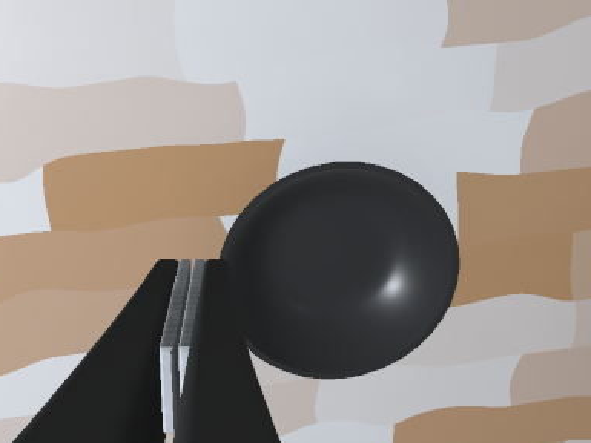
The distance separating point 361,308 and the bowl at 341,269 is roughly 23 mm.
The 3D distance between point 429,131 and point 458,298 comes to 90 mm.
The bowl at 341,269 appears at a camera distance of 266 mm.
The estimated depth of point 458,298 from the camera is 286 mm.
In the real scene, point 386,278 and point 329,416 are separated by 89 mm, point to point.
